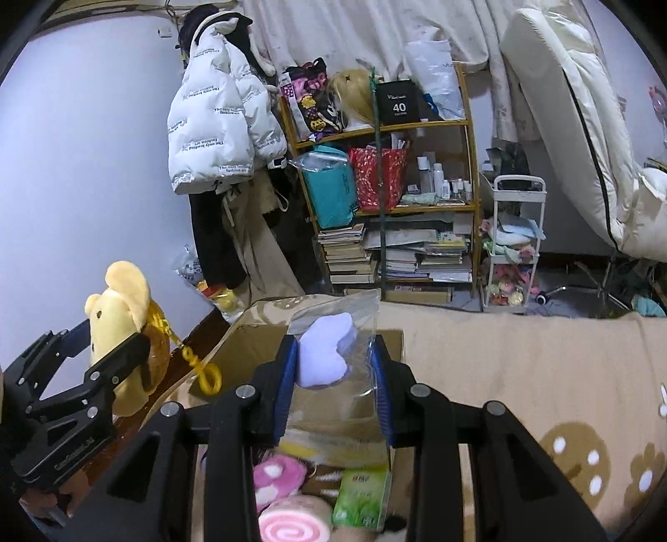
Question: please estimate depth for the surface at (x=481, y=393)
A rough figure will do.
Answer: Maybe 294 millimeters.

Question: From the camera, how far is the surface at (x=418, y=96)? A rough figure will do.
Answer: Depth: 731 millimeters.

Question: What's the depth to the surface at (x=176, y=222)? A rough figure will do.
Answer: Depth: 1062 millimeters.

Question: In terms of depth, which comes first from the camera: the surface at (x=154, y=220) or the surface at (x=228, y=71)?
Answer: The closer one is the surface at (x=228, y=71).

